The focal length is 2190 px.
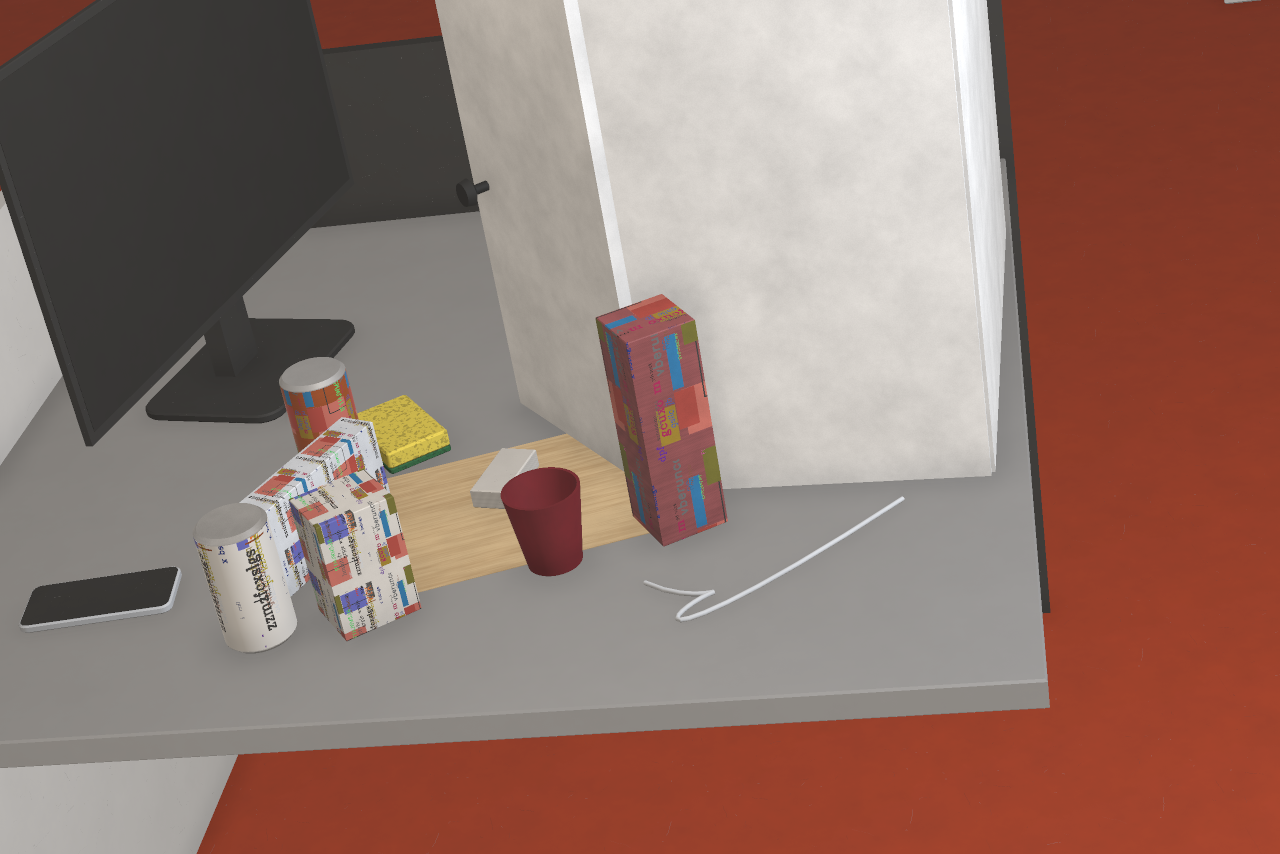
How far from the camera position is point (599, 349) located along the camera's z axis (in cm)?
204.8

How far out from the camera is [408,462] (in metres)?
2.19

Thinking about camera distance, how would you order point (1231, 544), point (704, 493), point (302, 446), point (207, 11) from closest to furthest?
point (704, 493) < point (302, 446) < point (207, 11) < point (1231, 544)

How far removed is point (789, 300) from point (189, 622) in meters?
0.62

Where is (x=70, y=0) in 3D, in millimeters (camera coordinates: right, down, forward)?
(-1613, -1208, 6200)

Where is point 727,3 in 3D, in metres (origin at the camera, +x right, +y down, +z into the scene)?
(0.073, -0.351, 1.815)

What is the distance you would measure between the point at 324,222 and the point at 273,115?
322 mm

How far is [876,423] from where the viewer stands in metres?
2.00

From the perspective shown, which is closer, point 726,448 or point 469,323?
point 726,448

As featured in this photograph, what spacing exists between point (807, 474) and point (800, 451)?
0.03 m

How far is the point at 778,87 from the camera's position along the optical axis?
184.5cm

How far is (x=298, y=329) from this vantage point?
249.0cm

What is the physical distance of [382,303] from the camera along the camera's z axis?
8.327ft

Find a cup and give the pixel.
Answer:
(546,518)

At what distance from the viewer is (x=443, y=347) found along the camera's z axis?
241.4 cm

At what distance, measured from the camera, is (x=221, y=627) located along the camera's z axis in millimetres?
1948

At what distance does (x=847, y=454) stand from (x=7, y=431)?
0.94 metres

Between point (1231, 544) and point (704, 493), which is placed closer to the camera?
point (704, 493)
